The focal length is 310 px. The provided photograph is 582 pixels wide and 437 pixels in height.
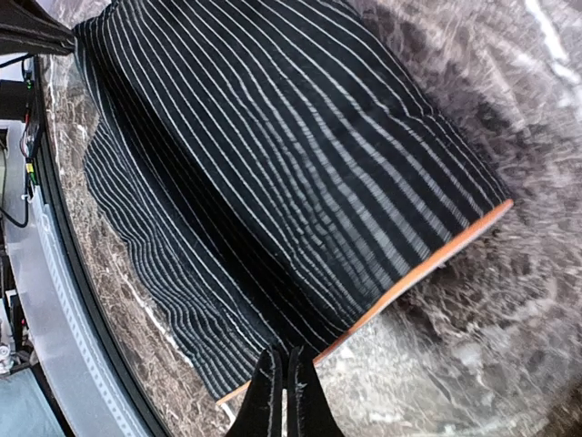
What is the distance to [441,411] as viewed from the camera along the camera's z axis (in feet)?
0.335

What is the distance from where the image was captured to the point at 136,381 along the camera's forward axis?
0.233 meters

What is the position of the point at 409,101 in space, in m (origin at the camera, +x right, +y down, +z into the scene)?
(0.044, -0.040, 0.097)

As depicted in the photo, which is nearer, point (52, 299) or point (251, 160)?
point (251, 160)

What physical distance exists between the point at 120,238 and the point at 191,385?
11.6cm

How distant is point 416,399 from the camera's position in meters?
0.108

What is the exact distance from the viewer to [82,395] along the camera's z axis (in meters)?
0.340

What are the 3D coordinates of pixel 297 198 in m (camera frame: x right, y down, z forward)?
(0.006, -0.008, 0.121)

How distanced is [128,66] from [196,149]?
8.8 cm

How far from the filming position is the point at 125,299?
0.220m

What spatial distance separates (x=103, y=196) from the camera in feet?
0.685

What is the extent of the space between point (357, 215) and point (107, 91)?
16.5cm

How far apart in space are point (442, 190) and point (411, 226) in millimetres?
14

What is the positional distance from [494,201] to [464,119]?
34mm

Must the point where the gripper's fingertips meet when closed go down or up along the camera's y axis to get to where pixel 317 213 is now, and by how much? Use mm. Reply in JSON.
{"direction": "up", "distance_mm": 54}

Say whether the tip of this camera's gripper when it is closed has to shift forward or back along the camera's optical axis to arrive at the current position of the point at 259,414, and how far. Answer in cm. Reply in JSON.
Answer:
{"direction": "back", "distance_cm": 2.7}

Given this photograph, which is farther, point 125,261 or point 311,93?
point 125,261

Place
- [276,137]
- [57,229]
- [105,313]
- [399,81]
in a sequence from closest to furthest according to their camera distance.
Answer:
[399,81] → [276,137] → [105,313] → [57,229]

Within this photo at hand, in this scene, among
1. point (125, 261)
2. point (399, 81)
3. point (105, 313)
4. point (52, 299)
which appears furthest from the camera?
point (52, 299)

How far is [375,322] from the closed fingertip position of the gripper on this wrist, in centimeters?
4.5

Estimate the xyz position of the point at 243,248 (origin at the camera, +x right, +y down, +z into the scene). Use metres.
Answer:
(-0.017, 0.013, 0.136)

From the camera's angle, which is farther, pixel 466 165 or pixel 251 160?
pixel 251 160

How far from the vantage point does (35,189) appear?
346 millimetres

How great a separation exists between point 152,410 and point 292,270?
217mm

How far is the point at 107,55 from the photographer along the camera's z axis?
0.169 meters

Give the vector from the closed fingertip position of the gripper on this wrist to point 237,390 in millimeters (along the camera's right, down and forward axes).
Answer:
(-23, 36, 49)

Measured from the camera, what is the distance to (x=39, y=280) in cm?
38.1
